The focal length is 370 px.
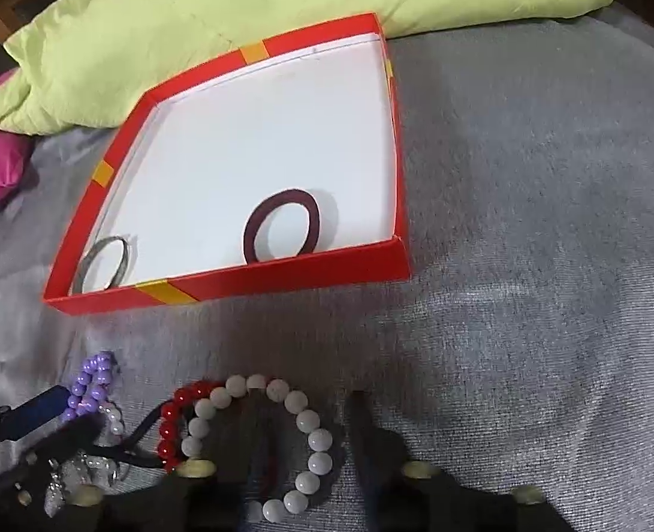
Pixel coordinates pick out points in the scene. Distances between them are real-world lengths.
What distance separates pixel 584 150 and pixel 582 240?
0.073 meters

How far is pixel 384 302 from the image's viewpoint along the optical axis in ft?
0.531

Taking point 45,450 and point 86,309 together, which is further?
point 86,309

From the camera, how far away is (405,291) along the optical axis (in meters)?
0.161

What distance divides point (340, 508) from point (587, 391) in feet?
0.358

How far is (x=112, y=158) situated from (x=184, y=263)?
0.610ft

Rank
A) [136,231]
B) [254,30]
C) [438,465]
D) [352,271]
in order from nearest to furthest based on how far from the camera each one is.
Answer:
1. [438,465]
2. [352,271]
3. [136,231]
4. [254,30]

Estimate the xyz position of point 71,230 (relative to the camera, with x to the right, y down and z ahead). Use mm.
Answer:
(-215, -36, 258)

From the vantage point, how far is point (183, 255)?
0.218 metres

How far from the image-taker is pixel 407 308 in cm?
15.7

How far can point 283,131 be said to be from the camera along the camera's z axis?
0.815 ft

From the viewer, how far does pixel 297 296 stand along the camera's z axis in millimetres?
177

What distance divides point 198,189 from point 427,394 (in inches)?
7.99

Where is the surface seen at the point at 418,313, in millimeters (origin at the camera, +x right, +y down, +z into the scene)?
(39, 20, 154)

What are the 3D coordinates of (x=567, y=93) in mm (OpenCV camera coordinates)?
(176, -130, 206)

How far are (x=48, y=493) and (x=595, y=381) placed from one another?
1.026 ft

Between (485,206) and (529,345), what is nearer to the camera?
(529,345)

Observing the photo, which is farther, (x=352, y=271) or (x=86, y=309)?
(x=86, y=309)

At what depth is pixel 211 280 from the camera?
0.172 meters

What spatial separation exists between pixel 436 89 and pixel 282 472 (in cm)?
26.0

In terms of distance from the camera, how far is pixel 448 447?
0.398 ft

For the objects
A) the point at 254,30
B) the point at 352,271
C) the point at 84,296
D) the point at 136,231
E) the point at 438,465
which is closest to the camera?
the point at 438,465

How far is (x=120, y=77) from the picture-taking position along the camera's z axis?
35.1cm
